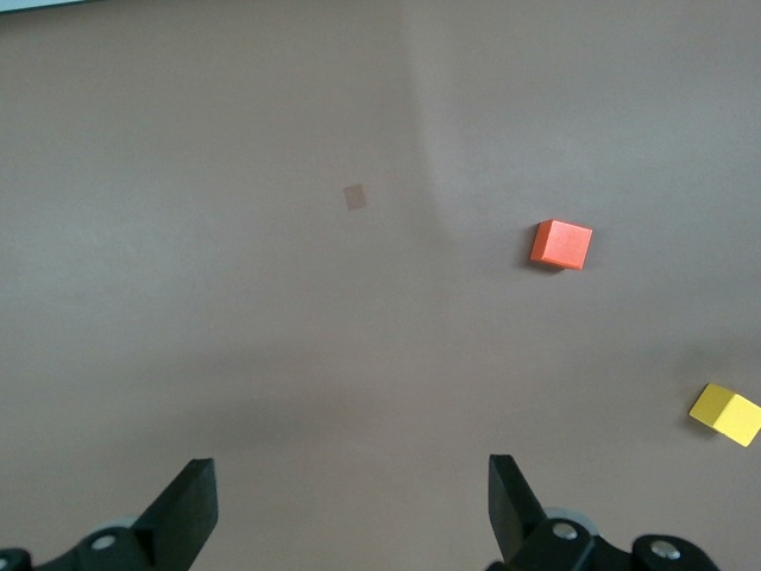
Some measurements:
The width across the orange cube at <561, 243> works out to 6 cm.
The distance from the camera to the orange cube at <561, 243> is 54 cm.
